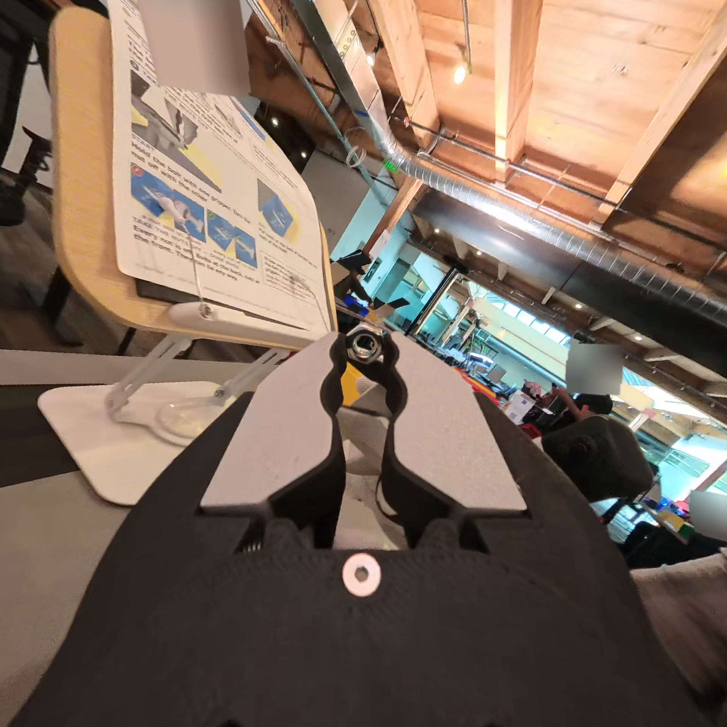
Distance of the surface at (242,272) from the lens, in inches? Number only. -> 12.2
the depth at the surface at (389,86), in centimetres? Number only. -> 404.1
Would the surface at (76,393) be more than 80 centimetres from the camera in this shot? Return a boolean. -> False
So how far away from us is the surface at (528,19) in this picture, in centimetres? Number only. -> 226.1
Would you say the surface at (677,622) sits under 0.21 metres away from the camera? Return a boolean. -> False
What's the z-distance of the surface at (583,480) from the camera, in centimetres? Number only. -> 17.9
